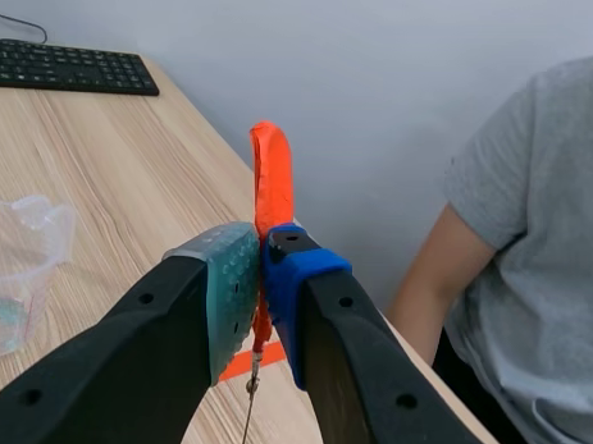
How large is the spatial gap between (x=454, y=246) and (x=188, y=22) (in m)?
0.58

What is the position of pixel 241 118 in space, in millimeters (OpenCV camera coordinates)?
(-102, -194, 946)

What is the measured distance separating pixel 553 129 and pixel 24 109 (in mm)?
658

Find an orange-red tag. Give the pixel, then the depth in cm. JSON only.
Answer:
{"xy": [272, 177], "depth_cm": 13.4}

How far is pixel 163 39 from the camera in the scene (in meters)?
0.89

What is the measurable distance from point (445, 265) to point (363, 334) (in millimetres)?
642

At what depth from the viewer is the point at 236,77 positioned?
0.91m

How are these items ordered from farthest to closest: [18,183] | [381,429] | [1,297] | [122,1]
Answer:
[122,1], [18,183], [1,297], [381,429]

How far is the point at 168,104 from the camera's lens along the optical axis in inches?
30.92

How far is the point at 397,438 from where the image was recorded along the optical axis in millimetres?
59

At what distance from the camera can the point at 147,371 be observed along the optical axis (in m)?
0.08

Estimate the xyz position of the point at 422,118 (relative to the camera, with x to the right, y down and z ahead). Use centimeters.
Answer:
(22.6, -18.7, 90.1)

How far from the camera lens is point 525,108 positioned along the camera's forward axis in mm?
614

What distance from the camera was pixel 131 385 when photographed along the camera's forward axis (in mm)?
76

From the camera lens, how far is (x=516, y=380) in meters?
0.65

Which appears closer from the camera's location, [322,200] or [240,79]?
[240,79]

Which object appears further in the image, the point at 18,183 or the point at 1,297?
the point at 18,183

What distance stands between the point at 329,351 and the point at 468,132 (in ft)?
2.93
